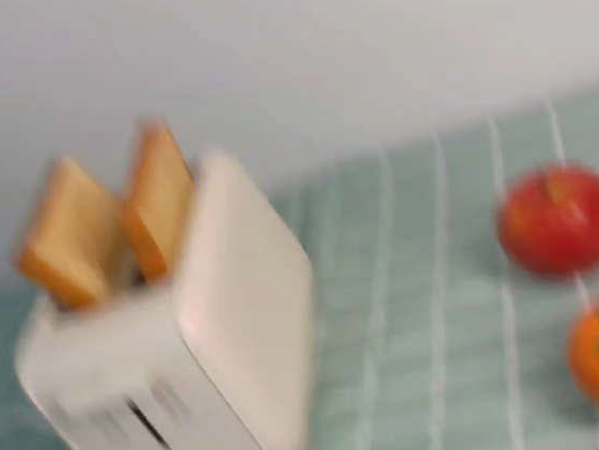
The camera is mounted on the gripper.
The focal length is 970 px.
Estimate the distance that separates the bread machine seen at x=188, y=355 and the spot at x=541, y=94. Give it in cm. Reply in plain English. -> The distance of the bread machine seen at x=188, y=355 from the spot at x=541, y=94 is about 43.5 cm.
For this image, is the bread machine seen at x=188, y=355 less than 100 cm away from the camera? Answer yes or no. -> yes
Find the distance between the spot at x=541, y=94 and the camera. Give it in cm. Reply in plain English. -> In camera coordinates, the spot at x=541, y=94 has a depth of 82.4 cm.
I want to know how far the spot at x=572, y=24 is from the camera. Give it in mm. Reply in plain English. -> Along the camera's viewing axis, the spot at x=572, y=24 is 782 mm out.
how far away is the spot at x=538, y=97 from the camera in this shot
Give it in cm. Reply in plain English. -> Along the camera's viewing axis, the spot at x=538, y=97 is 82.5 cm out.
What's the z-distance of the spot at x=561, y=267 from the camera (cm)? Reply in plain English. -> From where the picture was taken, the spot at x=561, y=267 is about 64.0 cm away.
